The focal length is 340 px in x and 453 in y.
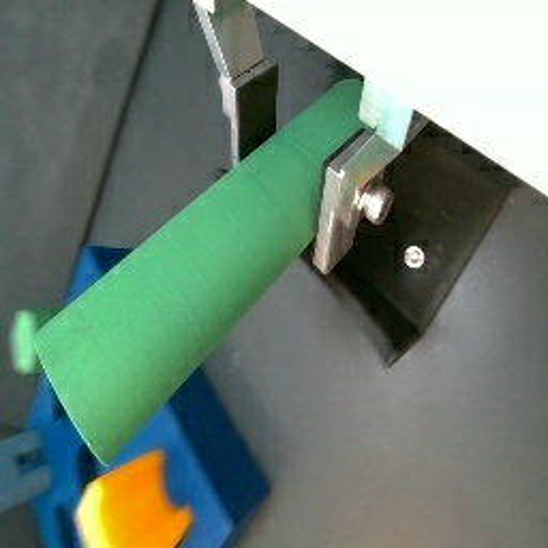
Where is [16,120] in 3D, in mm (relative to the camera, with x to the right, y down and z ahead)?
(-258, -120, 341)

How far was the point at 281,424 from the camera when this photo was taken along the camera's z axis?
25.3 cm

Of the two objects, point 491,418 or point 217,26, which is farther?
point 491,418

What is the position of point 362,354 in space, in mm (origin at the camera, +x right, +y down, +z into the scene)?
(62, 38, 220)

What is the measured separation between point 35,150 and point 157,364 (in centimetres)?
35.0

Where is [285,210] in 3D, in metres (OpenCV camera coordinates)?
(0.007, -0.019, 0.129)

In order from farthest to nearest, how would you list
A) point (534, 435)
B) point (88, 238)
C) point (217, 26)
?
point (88, 238) → point (534, 435) → point (217, 26)

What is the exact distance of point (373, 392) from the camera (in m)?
0.216

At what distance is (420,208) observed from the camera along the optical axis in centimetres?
19.5

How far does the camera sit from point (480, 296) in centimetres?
18.4

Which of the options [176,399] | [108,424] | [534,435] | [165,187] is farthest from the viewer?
[165,187]

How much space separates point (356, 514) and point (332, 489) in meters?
0.019

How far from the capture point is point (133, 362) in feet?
0.325

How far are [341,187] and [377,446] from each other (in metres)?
0.154

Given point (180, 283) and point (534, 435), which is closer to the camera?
point (180, 283)

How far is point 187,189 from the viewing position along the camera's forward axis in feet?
1.014

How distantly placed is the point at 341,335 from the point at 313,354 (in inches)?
0.93

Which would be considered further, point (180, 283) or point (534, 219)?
point (534, 219)

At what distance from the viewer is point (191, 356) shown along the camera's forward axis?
11.1cm

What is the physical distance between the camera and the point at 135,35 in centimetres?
33.2

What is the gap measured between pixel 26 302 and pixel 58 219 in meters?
0.097

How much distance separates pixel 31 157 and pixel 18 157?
0.012m

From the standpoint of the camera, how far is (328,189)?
11.6 cm
